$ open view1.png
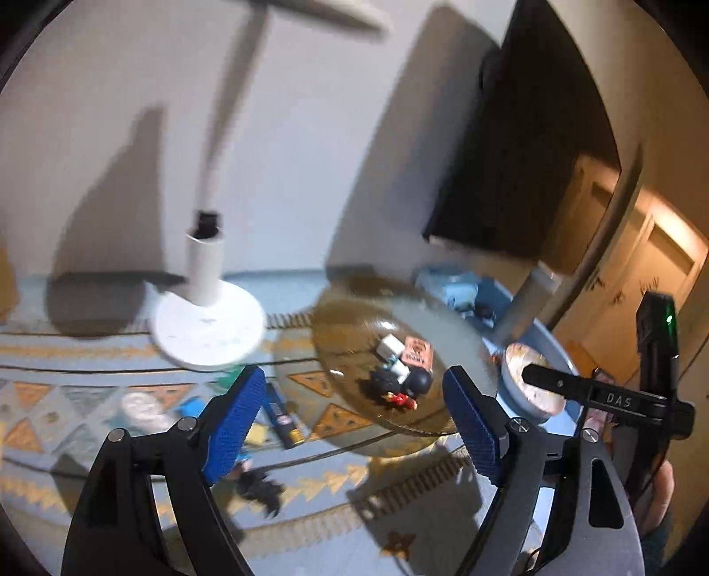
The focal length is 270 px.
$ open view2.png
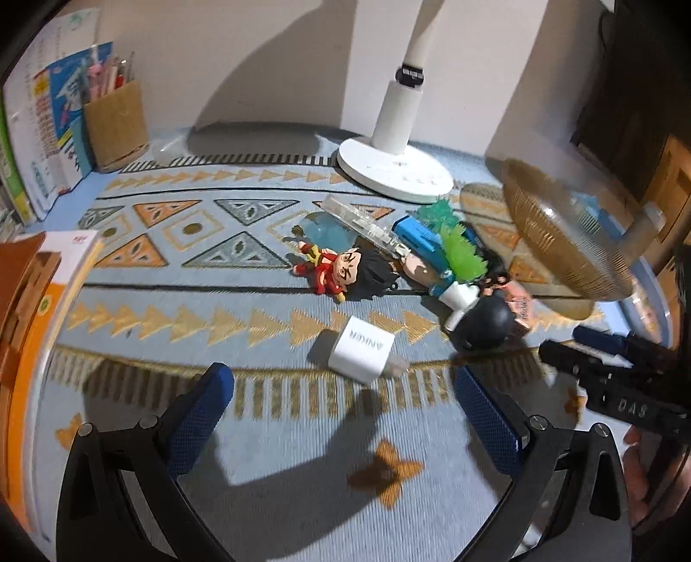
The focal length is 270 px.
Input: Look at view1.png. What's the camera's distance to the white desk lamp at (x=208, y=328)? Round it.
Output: 0.31 meters
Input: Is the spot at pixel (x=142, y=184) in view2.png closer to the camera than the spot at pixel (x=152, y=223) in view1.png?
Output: yes
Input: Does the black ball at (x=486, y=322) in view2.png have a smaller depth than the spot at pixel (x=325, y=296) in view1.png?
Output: yes
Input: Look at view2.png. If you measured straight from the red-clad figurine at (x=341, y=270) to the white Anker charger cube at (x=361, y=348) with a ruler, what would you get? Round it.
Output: 0.06 meters
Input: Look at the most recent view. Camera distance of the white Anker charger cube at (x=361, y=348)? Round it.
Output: 0.14 meters
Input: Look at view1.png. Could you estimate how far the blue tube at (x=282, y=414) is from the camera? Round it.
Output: 0.26 meters
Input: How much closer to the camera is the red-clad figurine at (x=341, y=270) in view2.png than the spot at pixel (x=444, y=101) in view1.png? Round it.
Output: 0.17 meters
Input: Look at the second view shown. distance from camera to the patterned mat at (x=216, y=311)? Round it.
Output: 0.16 meters
